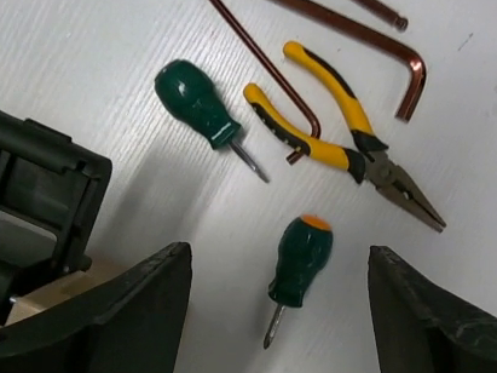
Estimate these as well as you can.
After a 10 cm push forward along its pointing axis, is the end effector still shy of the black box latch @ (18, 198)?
nope
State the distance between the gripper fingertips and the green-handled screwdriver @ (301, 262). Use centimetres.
roughly 15.6 cm
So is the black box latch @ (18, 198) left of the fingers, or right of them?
left
